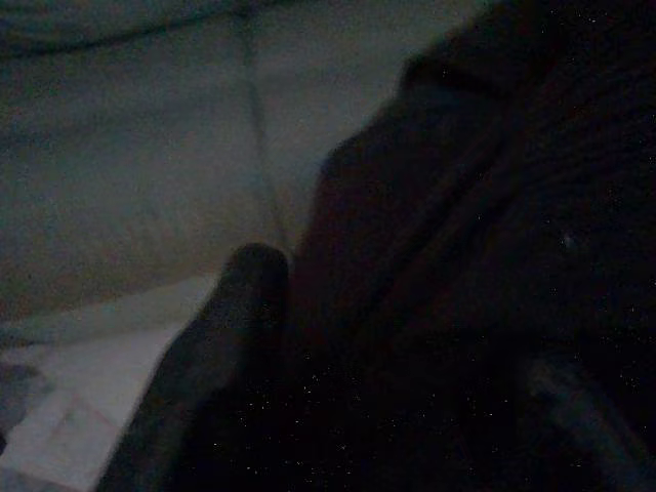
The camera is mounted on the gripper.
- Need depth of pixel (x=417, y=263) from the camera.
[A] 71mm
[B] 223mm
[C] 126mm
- A
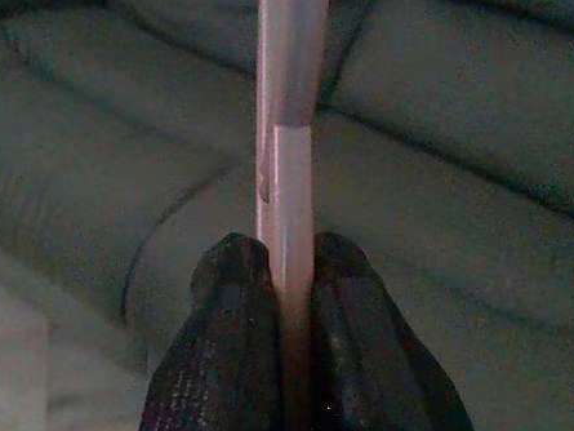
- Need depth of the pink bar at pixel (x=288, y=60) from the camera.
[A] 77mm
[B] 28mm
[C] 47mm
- A
